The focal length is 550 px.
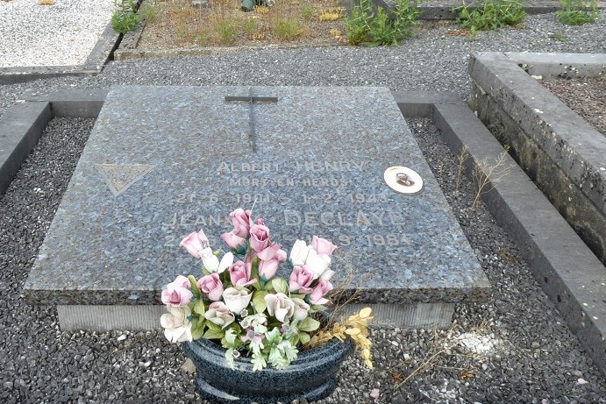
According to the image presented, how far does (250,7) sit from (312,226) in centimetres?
554

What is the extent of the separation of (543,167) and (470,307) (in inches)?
42.8

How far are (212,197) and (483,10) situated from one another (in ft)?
16.7

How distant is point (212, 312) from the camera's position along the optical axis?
1489 mm

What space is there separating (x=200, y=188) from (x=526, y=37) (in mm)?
4647

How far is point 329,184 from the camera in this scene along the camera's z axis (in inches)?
107

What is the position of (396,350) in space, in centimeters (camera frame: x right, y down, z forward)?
(37, 59, 227)

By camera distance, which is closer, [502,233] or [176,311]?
[176,311]

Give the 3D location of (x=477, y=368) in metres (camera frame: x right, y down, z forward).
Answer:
(0.66, 0.64, 2.22)

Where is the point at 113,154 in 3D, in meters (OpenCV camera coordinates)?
(-1.01, -0.25, 2.86)

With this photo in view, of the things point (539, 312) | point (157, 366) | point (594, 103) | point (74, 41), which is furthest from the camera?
point (74, 41)

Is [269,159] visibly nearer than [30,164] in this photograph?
Yes

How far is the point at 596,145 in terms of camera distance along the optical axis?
2880 millimetres

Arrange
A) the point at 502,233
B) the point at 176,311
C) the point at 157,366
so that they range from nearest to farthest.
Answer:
1. the point at 176,311
2. the point at 157,366
3. the point at 502,233

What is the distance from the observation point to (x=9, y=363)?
2.09 m

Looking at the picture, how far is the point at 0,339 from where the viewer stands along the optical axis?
220 cm

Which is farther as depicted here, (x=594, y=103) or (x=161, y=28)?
(x=161, y=28)

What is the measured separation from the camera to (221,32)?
238 inches

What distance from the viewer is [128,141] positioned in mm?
2979

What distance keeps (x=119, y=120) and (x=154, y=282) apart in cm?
143

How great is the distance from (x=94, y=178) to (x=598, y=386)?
2.30 metres

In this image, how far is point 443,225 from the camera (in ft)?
8.19

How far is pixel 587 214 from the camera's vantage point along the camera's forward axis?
2.76 m
